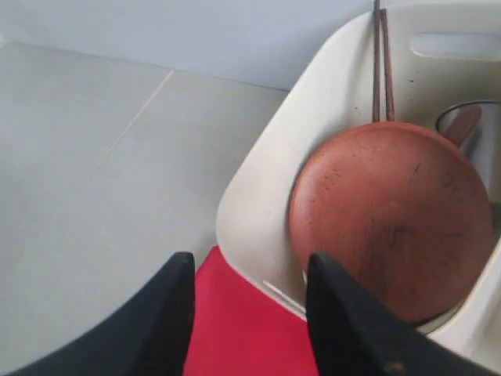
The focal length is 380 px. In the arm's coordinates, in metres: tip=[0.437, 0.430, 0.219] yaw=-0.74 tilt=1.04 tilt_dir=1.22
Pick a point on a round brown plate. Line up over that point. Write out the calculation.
Round brown plate: at (388, 199)
Going straight down, the gripper lands at: (420, 366)
Gap right in the image ≈ 0.015 m (measured parallel to the ground, though from here the point appears left of the landing spot)
Gap up in the image ≈ 0.106 m
Image right, in the arm's axes = (cos(yaw), sin(yaw)) = (cos(-0.74), sin(-0.74)) = (0.738, -0.674)
Image up, in the arm's axes = (-sin(yaw), cos(yaw)) = (0.674, 0.738)
Move = gap right · image right + gap up · image up = 0.015 · (0.738, -0.674) + 0.106 · (0.674, 0.738) = (0.083, 0.068) m
New position = tip + move = (0.437, 0.430) + (0.083, 0.068) = (0.520, 0.498) m
Length of the move = √(0.083² + 0.068²) = 0.107 m
Lined up to begin with (within 0.02 m)? 0.107 ≥ 0.02, so no
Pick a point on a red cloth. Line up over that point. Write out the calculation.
Red cloth: at (246, 334)
Going straight down, the gripper lands at: (420, 366)
Gap right in the image ≈ -0.149 m
Gap up in the image ≈ 0.032 m
Image right, in the arm's axes = (cos(yaw), sin(yaw)) = (cos(-0.74), sin(-0.74)) = (0.738, -0.674)
Image up, in the arm's axes = (-sin(yaw), cos(yaw)) = (0.674, 0.738)
Move = gap right · image right + gap up · image up = -0.149 · (0.738, -0.674) + 0.032 · (0.674, 0.738) = (-0.088, 0.124) m
New position = tip + move = (0.437, 0.430) + (-0.088, 0.124) = (0.349, 0.554) m
Length of the move = √((-0.088)² + 0.124²) = 0.152 m
Lined up to begin with (within 0.02 m)? 0.152 ≥ 0.02, so no
